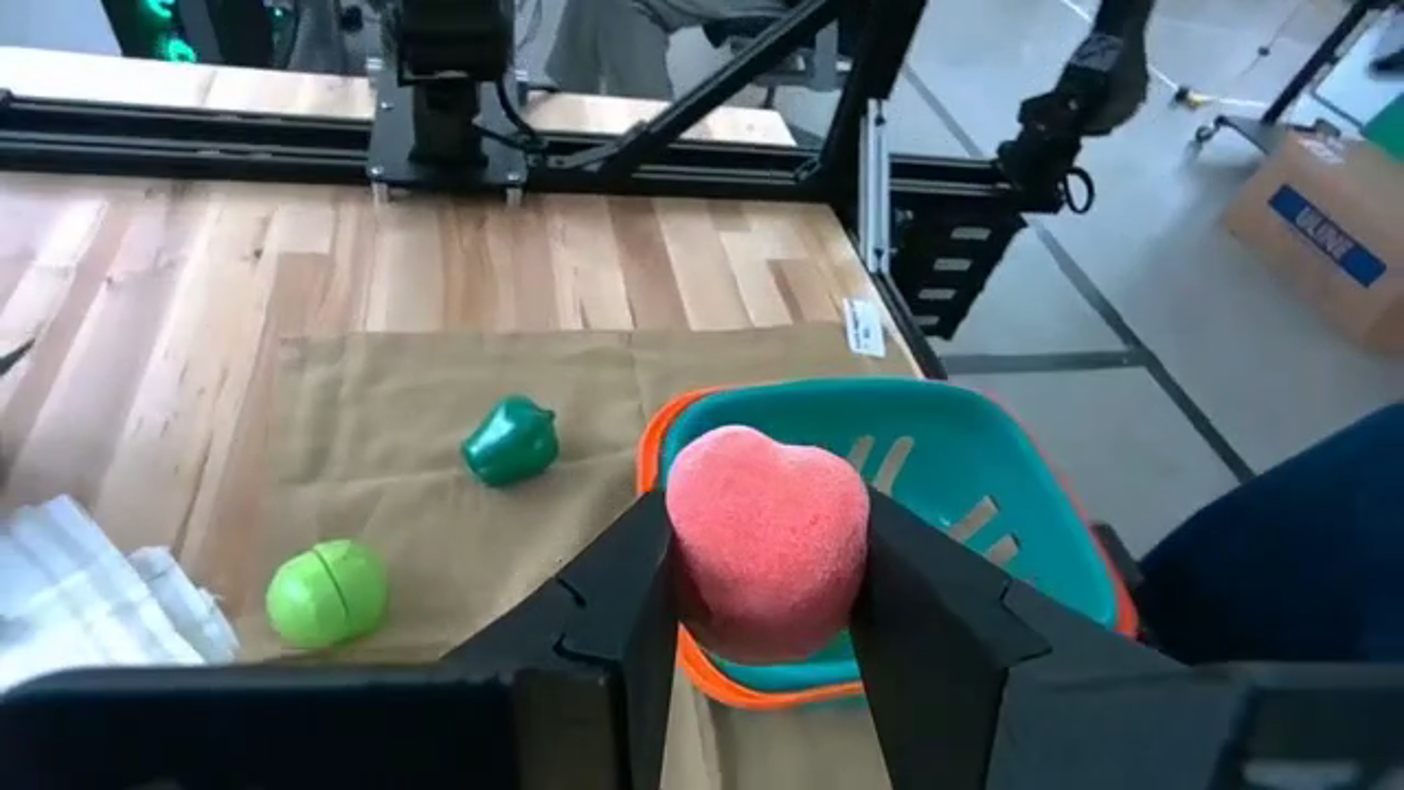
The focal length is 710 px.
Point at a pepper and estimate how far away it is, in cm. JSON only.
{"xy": [510, 448], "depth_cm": 41.0}
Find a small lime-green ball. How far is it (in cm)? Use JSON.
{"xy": [330, 589], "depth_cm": 33.1}
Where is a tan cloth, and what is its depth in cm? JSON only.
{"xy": [382, 396], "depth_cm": 45.8}
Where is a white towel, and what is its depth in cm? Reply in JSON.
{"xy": [99, 611], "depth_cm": 32.1}
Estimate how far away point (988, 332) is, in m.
2.13
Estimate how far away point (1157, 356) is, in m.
2.22
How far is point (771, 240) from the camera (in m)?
0.66
